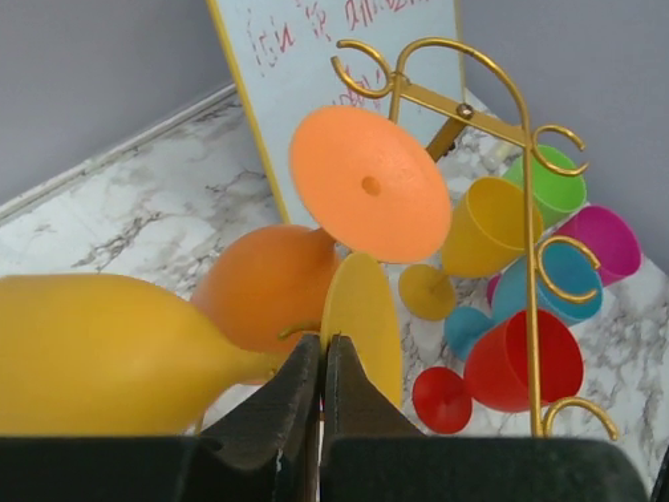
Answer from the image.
[request] Of the surface at 221,440 and the surface at 621,110, which sits deeper in the scene?
1: the surface at 621,110
2: the surface at 221,440
[reply] 1
[request] Does the gap between the lens and the surface at 648,0 exceed 200 cm?
1: Yes
2: No
[reply] 2
[request] What's the distance between the surface at 230,85 and the surface at 621,110?
1: 29 cm
2: 54 cm
[reply] 2
[request] depth from camera for the surface at 627,179
1: 78 cm
2: 201 cm
3: 49 cm
4: 126 cm
[reply] 1
[request] Compared to the surface at 94,21, how much farther from the lens is the surface at 132,170?
1: 14 cm
2: 7 cm
3: 4 cm
4: 2 cm
[reply] 1
[request] Let me know the depth of the surface at 230,85.
1: 68 cm
2: 29 cm
3: 19 cm
4: 44 cm
[reply] 1
[request] Find the real distance, not the image one, between the surface at 94,21 and the surface at 648,0.
1: 63 cm
2: 30 cm
[reply] 1
[request] Could you work out the distance between the surface at 221,440 and the surface at 627,179?
1: 40 cm
2: 86 cm
[reply] 2
